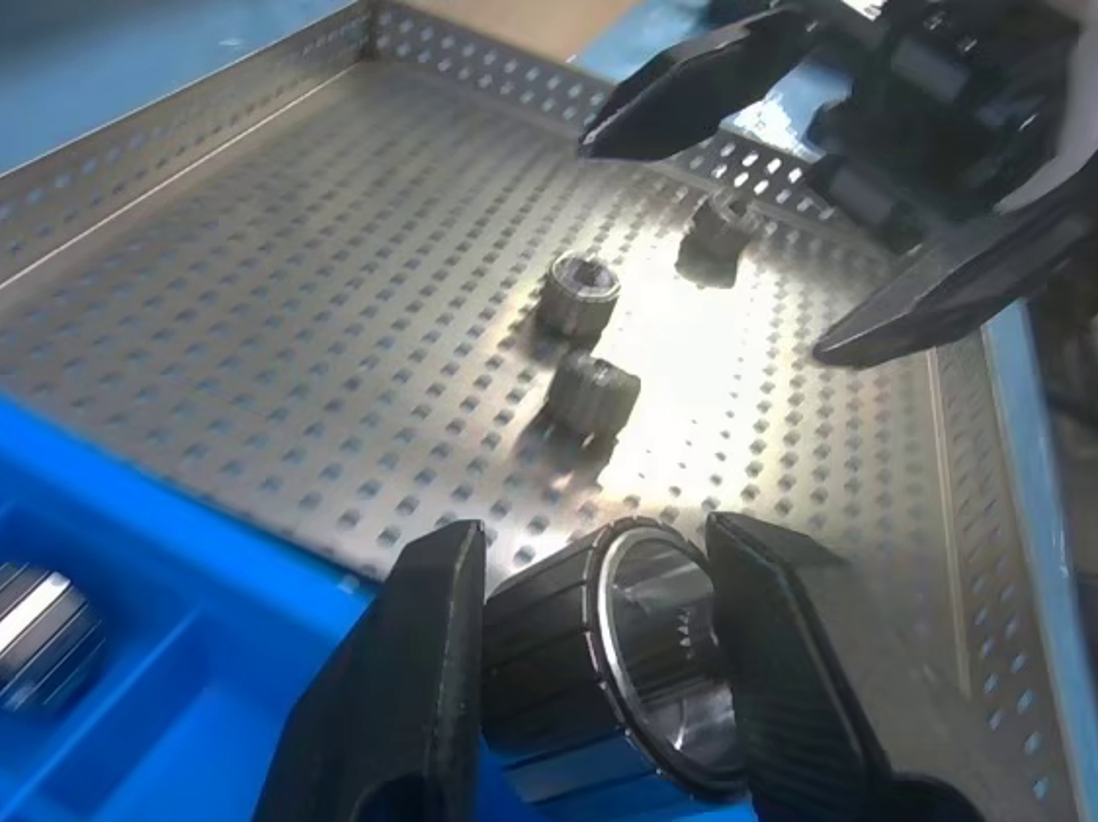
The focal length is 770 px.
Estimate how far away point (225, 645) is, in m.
0.184
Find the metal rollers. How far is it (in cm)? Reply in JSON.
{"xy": [620, 655], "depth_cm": 8.3}
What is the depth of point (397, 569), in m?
0.082
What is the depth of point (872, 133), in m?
0.197
